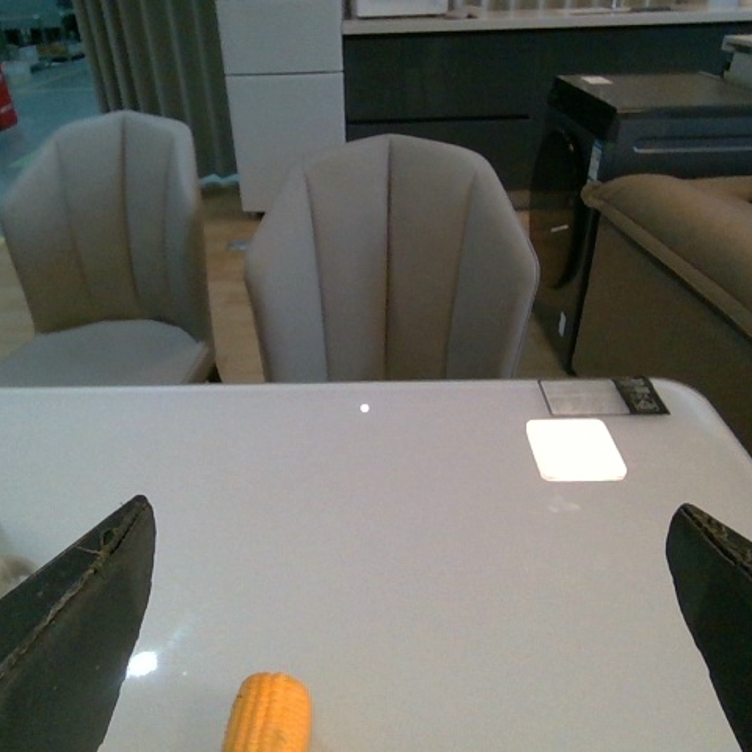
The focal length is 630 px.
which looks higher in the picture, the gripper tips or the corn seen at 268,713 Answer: The gripper tips are higher in the picture.
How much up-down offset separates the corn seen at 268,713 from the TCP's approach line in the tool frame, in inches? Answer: 11.2 inches down relative to the gripper axis.
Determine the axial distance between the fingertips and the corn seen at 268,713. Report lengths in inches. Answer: Approximately 5.7 inches.
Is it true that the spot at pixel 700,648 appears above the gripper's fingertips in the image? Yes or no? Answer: No.
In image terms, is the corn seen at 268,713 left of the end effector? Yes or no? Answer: yes
